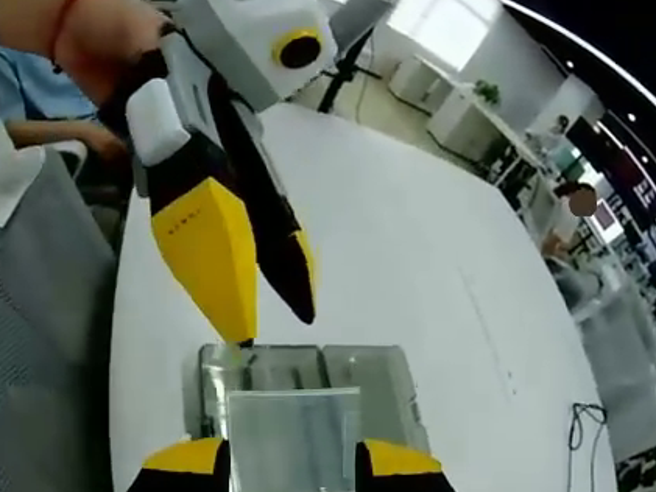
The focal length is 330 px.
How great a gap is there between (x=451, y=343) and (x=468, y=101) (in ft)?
12.331

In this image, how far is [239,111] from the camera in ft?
0.544

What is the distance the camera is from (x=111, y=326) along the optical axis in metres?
0.260

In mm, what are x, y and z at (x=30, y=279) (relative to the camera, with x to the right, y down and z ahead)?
(-217, 15, 169)

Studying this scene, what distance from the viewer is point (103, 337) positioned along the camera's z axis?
265 millimetres

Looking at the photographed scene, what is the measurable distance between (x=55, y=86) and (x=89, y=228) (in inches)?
25.17

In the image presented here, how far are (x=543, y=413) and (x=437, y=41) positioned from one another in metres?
5.332

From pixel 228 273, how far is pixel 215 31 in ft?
0.365

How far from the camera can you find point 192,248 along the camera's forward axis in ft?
0.276

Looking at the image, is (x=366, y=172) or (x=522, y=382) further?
(x=366, y=172)

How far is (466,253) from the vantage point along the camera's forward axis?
68.0cm

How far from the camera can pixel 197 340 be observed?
0.294 metres

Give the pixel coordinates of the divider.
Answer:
(292, 460)

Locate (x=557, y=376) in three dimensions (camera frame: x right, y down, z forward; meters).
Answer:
(0.553, 0.275, 0.596)

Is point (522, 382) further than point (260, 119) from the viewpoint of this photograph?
No

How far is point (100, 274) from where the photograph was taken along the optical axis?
27.7 centimetres

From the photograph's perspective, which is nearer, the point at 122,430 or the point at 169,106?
the point at 169,106

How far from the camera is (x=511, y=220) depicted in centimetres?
104.9
